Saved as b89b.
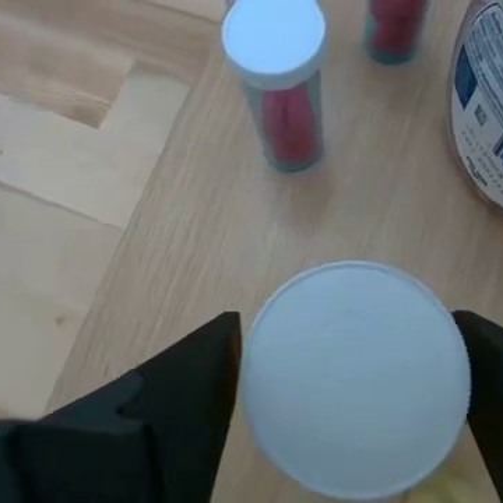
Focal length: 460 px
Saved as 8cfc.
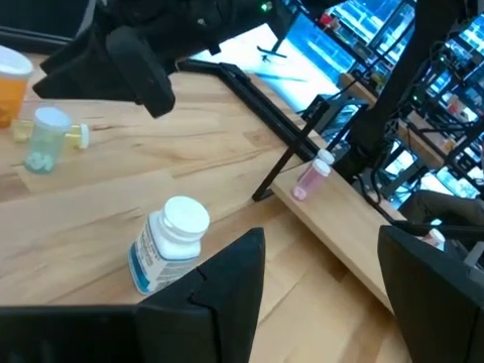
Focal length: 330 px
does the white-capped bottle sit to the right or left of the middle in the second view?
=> Left
